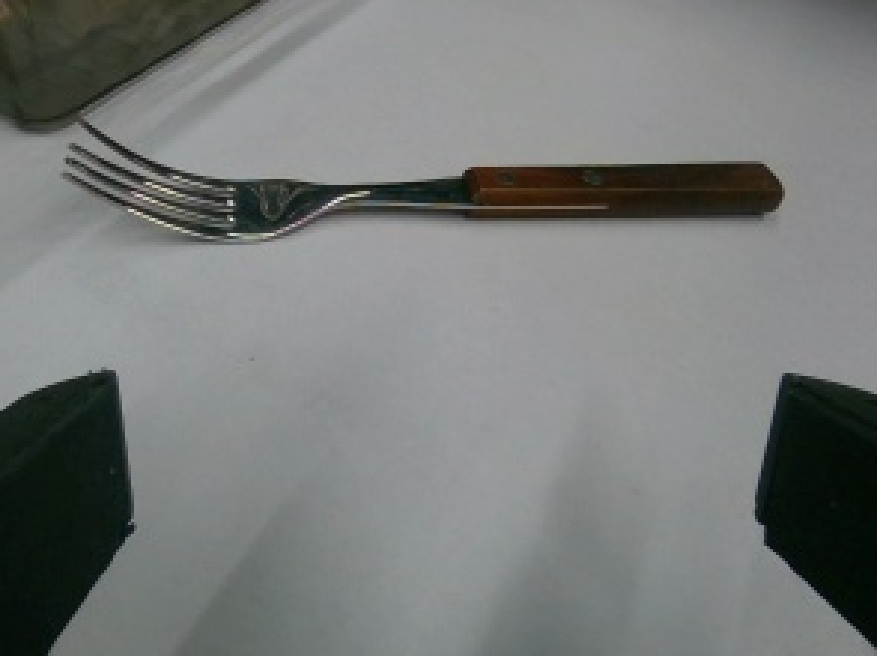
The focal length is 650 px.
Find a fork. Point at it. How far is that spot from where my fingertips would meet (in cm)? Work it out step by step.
Where the fingertips would meet: at (439, 394), depth ≈ 11.4 cm
Fork: at (225, 210), depth ≈ 17.4 cm
Forward = object depth - fingertip depth = 17.4 - 11.4 = 6.0 cm
Right of the fingertips ≈ -5.2 cm
Down from the fingertips ≈ -4.6 cm
Distance = sqrt(forward^2 + right^2 + down^2) = sqrt(6.0^2 + (-5.2)^2 + (-4.6)^2) = 9.2 cm
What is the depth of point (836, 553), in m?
0.071
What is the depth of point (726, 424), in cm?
15.4
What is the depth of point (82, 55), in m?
0.188
